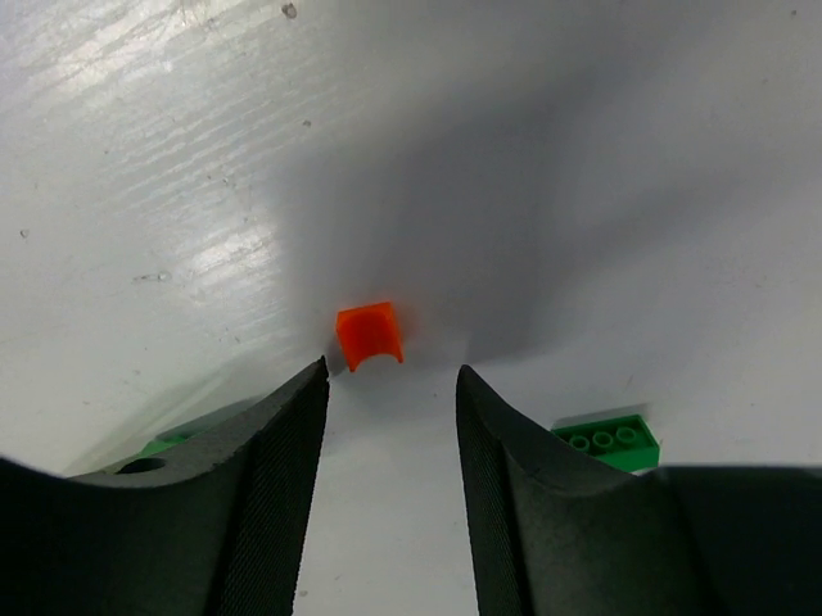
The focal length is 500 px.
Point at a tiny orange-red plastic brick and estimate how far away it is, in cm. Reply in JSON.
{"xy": [369, 335], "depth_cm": 14.7}
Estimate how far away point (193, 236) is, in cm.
13.0
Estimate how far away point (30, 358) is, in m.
0.15
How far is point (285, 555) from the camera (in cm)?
10.0
